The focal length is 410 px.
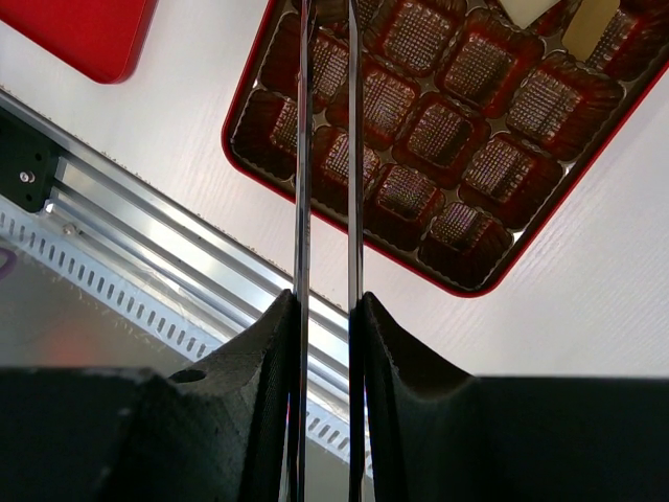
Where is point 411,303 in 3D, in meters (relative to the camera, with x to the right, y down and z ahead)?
(0.057, 0.040, 0.309)

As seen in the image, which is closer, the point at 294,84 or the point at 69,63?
the point at 294,84

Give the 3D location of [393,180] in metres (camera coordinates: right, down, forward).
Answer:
(0.038, -0.046, 0.268)

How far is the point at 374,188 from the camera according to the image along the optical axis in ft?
0.893

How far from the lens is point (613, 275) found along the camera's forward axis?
0.875 ft

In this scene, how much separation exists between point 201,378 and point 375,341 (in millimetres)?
42

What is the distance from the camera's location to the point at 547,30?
0.703 feet

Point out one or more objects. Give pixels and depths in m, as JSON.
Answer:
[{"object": "box", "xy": [460, 288], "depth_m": 0.237}]

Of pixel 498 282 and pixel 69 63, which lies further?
pixel 69 63

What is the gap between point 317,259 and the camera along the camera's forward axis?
12.42 inches

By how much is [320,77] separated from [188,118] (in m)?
0.108

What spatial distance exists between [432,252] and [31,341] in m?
0.421

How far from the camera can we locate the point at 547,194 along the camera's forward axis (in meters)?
0.214

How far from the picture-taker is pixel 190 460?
4.8cm

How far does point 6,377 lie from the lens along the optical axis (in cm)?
3.4

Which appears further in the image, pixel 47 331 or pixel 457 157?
pixel 47 331

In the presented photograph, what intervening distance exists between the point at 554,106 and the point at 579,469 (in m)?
0.252

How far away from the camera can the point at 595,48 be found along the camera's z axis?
0.215m
